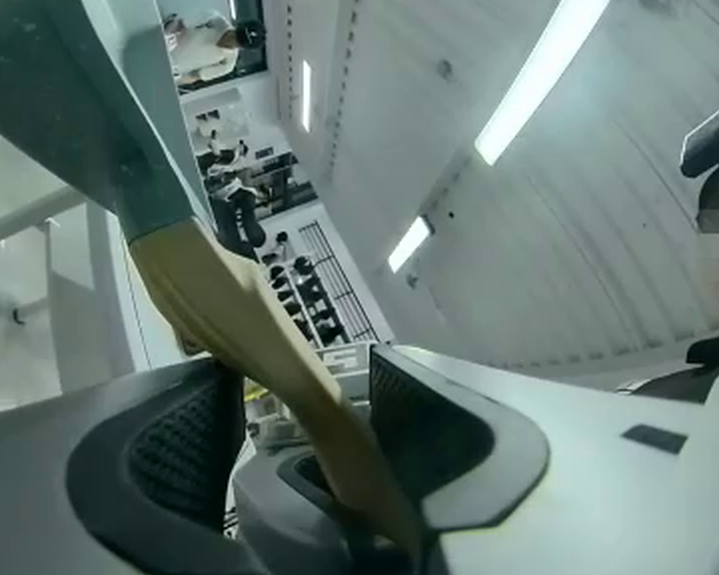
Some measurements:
Please tell me the depth of the point at column 504, row 190 as seen from the camera.
A. 3.39 meters
B. 2.26 meters
-> B
Please tell me the depth of the point at column 300, row 246 as seen from the camera.
A. 2.87 meters
B. 4.42 meters
-> B
Please tell me the depth of the point at column 528, row 196 as seen from the camera.
A. 3.95 meters
B. 14.22 meters
C. 2.09 meters
D. 7.50 meters
-> C
Please tell me the depth of the point at column 388, row 20 as seen from the camera.
A. 0.72 meters
B. 1.24 meters
C. 2.14 meters
-> C
Please tell me the depth of the point at column 338, row 88 as seen from the camera.
A. 7.57 meters
B. 3.59 meters
-> B
